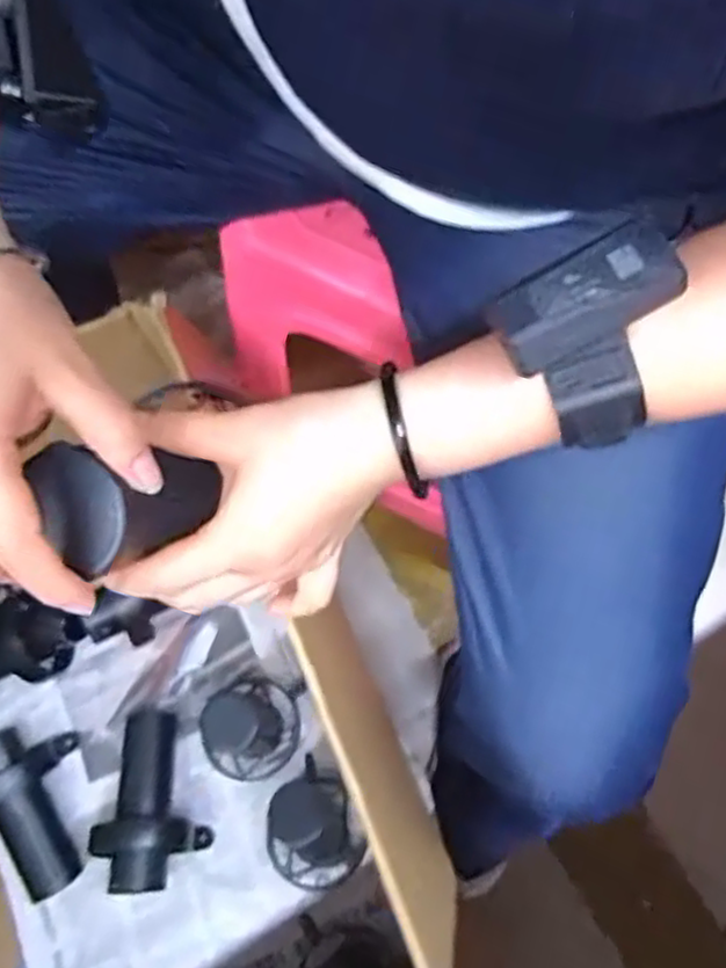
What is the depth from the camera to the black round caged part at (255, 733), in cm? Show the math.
Edges: (249, 672), (249, 781)
Real size parallel to the image plane ≈ 10.9 cm
Size in the image = 781 − 672 = 109 px
Focal length ≈ 800 px
Depth = focal length × real size ÷ size in the image = 800 × 10.9 ÷ 109 = 80.0 cm
